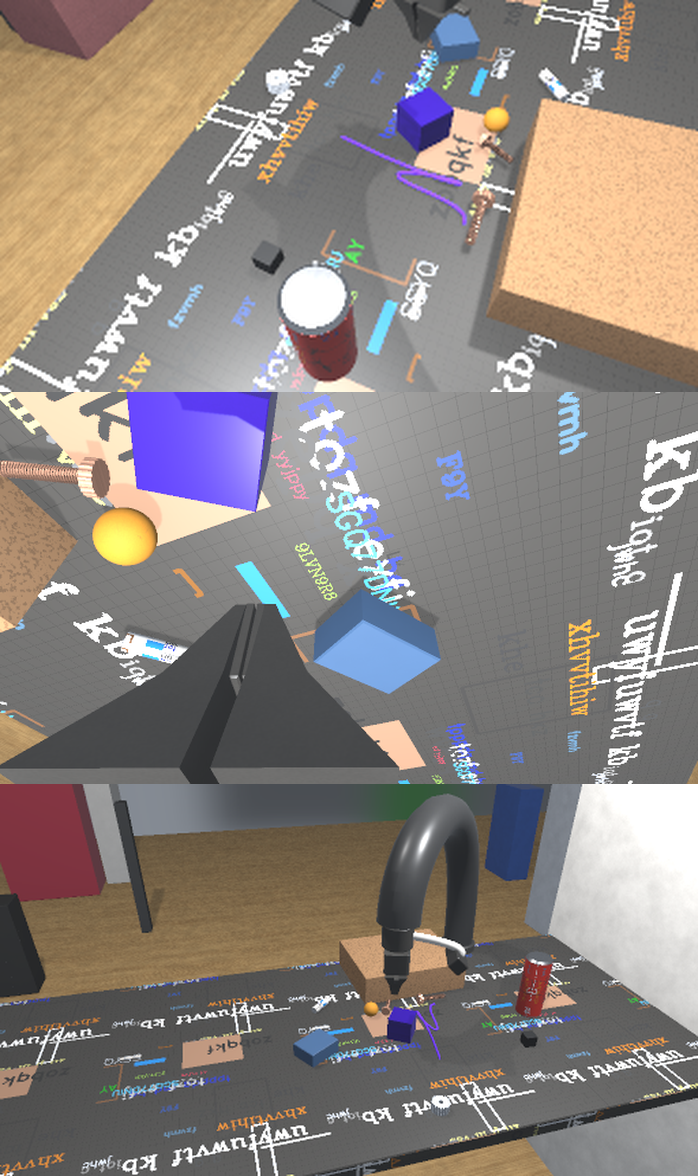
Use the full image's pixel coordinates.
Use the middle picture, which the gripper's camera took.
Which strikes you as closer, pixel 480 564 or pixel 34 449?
pixel 34 449

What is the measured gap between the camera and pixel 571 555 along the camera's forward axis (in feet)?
0.84

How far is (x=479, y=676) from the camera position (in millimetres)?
347

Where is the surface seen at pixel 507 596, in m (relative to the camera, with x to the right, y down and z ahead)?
(0.106, 0.006, 0.281)

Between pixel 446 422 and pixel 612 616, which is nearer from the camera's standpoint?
pixel 446 422

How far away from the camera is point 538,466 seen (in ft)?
0.70

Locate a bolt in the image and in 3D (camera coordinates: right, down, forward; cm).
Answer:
(85, 477), at (-12.3, -5.2, 19.4)

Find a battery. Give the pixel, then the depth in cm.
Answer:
(152,647), 29.4 cm

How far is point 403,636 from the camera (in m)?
0.27

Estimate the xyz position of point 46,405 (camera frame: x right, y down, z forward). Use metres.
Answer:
(-0.137, -0.083, 0.188)

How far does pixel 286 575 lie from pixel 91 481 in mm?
114

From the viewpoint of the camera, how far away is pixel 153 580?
26.4 cm

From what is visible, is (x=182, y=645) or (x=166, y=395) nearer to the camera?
(x=166, y=395)

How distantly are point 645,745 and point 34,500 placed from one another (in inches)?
22.32

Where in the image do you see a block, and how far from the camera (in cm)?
(203, 433), 15.1 cm

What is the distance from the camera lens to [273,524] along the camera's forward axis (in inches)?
9.29

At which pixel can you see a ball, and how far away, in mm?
(125, 535), 207 mm

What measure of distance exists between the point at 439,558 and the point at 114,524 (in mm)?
179

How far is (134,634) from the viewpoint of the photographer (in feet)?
0.96

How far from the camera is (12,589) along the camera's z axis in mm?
198

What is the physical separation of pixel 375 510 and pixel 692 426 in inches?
6.16
